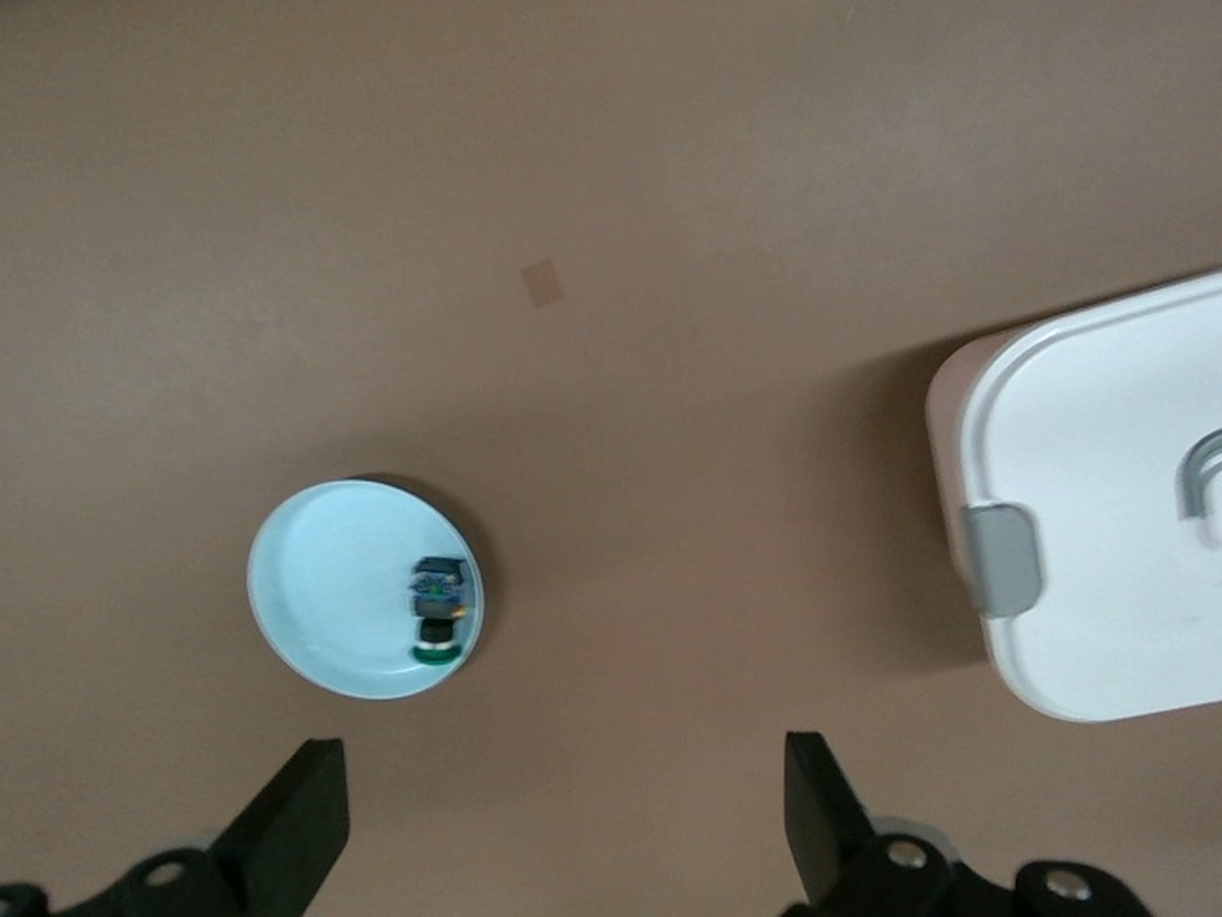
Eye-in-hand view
The width of the light blue plate is 7in.
By my estimate, the light blue plate is 23in from the camera.
